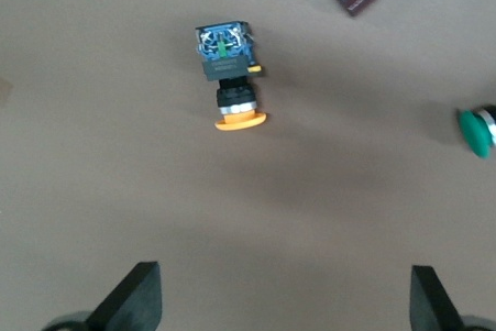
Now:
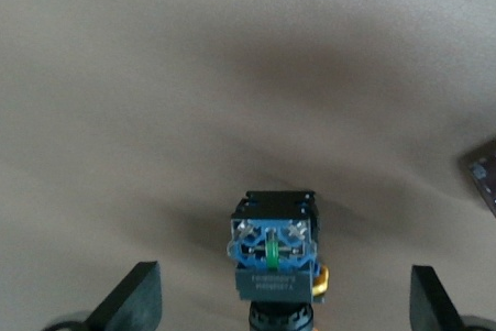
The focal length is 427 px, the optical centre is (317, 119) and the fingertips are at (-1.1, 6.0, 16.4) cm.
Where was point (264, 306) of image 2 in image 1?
[222, 83]
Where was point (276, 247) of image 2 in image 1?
[223, 43]
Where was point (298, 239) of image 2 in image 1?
[235, 36]
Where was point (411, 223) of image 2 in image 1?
[307, 32]
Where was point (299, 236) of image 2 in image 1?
[235, 35]
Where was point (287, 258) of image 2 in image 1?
[230, 50]
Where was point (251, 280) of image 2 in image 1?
[212, 66]
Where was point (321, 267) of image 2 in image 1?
[256, 62]
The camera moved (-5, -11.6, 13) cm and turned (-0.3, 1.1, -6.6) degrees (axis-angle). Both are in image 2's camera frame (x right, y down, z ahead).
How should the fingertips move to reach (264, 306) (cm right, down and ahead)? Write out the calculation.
In image 1: (222, 83)
Lens distortion: small
Without the rotation = (222, 83) rotated by (0.3, -1.1, 6.6) degrees = (218, 69)
Disparity in y = 69 − 306 = -237 px
Pixels from centre = 69 − 119 = -50 px
Depth = (focal length × move down − pixels from centre × move ahead) ÷ disparity = (427 × (-11.6) − (-50) × 13) ÷ (-237) = (-4953.2 − (-650)) ÷ (-237) = -4303.2 ÷ (-237) = 18.2 cm
Right of the camera = (x − centre x) × depth ÷ focal length = (264 − 317) × 18.2 ÷ 427 = -2.3 cm
Down from the camera = (y − centre y) × depth ÷ focal length = (306 − 119) × 18.2 ÷ 427 = 8.0 cm
From the fingertips = (right, down, depth) − fingertips = (-2.3, 8.0, 18.2) − (-1.1, 6.0, 16.4) = (-1.2, 2.0, 1.8) cm
Between the fingers? no
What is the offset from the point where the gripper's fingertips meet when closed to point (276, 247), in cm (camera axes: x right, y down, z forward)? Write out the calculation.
In image 1: (223, 43)
Lens distortion: small
Without the rotation = (223, 43) rotated by (0.3, -1.1, 6.6) degrees = (224, 30)
Disparity in y = 30 − 247 = -217 px
Pixels from centre = 30 − 119 = -89 px
Depth = (focal length × move down − pixels from centre × move ahead) ÷ disparity = (427 × (-11.6) − (-89) × 13) ÷ (-217) = (-4953.2 − (-1157)) ÷ (-217) = -3796.2 ÷ (-217) = 17.5 cm
Right of the camera = (x − centre x) × depth ÷ focal length = (276 − 317) × 17.5 ÷ 427 = -1.7 cm
Down from the camera = (y − centre y) × depth ÷ focal length = (247 − 119) × 17.5 ÷ 427 = 5.2 cm
From the fingertips = (right, down, depth) − fingertips = (-1.7, 5.2, 17.5) − (-1.1, 6.0, 16.4) = (-0.6, -0.8, 1.1) cm
Between the fingers? maybe
